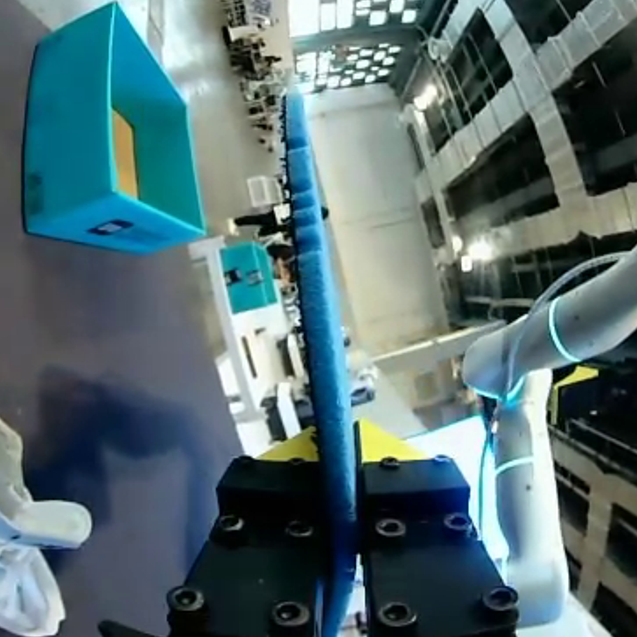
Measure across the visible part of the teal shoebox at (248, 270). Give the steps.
Real span ≈ 27.5 cm
Opposite edges: (243, 245), (256, 308)
Span in pixels = √((256 − 243)² + (308 − 245)²) = 64 px
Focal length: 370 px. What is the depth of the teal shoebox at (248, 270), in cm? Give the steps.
Depth = focal length × real span ÷ span in pixels = 370 × 27.5 ÷ 64 = 159.0 cm
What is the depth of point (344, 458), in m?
0.085
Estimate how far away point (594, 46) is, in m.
4.106
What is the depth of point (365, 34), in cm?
857.4
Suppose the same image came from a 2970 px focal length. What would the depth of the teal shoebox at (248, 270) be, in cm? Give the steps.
Depth = focal length × real span ÷ span in pixels = 2970 × 27.5 ÷ 64 = 1276.2 cm
